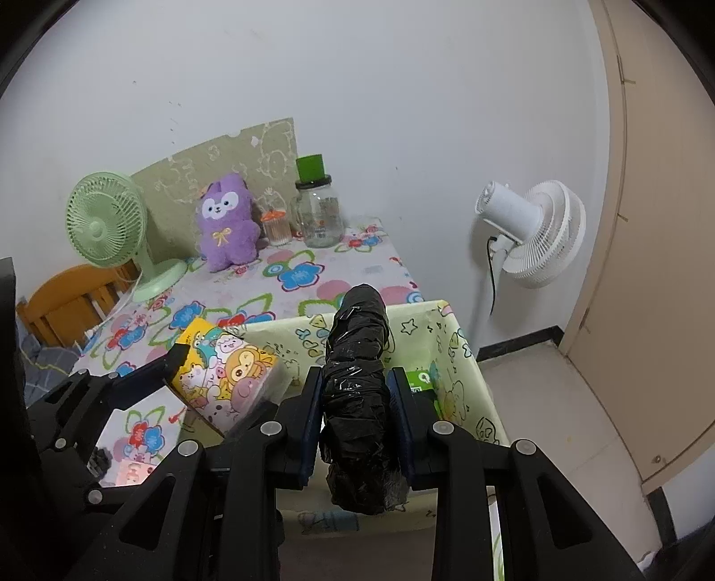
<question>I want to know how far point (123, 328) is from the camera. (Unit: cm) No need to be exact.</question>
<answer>It's about 43 cm away.</answer>
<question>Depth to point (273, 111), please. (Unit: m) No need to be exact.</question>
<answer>0.49 m.</answer>
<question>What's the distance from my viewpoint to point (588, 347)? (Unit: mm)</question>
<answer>I'd estimate 888 mm.</answer>
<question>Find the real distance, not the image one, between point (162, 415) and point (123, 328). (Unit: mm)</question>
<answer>About 313 mm, straight-line.</answer>
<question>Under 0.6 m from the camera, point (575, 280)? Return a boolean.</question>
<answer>False</answer>
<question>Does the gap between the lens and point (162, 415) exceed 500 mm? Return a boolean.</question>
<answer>False</answer>
